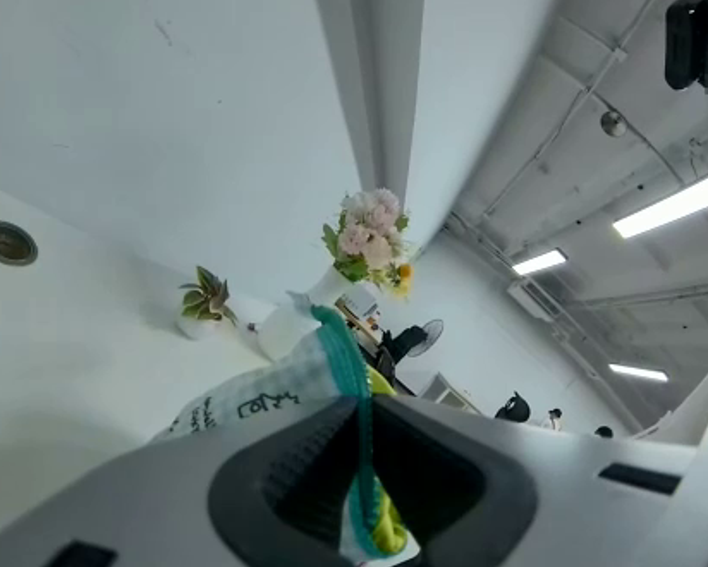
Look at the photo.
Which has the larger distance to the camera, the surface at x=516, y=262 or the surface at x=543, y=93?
surface at x=516, y=262
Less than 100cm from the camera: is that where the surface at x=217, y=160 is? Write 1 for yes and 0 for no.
1
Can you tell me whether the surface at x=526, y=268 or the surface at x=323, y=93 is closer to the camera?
surface at x=323, y=93
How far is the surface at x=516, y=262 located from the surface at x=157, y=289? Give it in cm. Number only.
467.4
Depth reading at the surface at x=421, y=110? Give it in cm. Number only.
72.8
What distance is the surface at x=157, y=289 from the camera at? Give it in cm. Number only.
33.6
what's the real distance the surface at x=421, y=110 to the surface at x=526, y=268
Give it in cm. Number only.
373.4
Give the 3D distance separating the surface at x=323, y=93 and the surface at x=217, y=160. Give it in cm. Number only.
33.1
